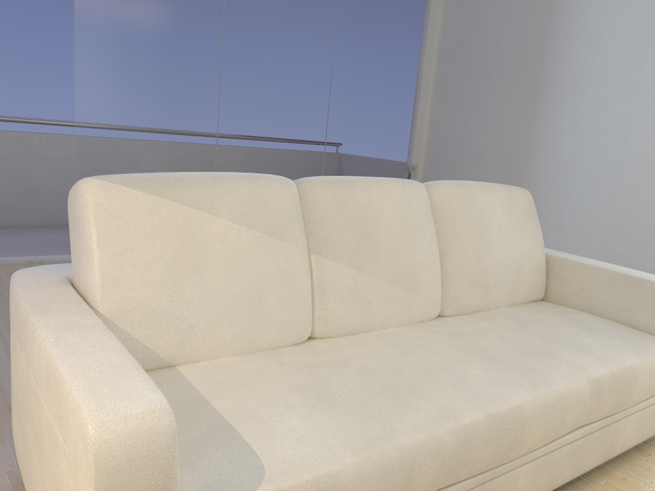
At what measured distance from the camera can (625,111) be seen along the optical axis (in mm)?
3918

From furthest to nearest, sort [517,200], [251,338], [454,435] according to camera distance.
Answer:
[517,200] → [251,338] → [454,435]

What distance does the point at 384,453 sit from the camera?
1171 mm

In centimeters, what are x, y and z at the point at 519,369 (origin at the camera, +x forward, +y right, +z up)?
(163, 55, -36)

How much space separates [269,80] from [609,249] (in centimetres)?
280

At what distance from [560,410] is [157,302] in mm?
1113

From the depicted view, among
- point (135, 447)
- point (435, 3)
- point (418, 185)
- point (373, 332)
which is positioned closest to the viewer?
point (135, 447)

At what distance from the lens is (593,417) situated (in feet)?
5.59

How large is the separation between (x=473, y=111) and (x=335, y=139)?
4.06 feet

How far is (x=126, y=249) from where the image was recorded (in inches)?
54.1

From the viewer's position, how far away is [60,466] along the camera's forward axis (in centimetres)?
96

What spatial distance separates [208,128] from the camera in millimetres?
4140

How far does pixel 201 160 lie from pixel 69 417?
3430mm

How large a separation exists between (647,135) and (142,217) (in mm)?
3607

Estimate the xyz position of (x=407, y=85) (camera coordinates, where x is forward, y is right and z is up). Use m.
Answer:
(5.20, 0.74, 1.47)

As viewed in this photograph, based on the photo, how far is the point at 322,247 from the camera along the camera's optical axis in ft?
5.70

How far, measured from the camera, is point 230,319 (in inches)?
59.6

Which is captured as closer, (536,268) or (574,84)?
(536,268)

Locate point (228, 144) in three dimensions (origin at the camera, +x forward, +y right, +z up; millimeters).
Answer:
(4265, -743, 757)

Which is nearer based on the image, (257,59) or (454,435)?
(454,435)

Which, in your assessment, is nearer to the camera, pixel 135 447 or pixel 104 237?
pixel 135 447

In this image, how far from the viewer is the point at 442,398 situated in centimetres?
141

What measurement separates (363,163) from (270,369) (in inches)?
150
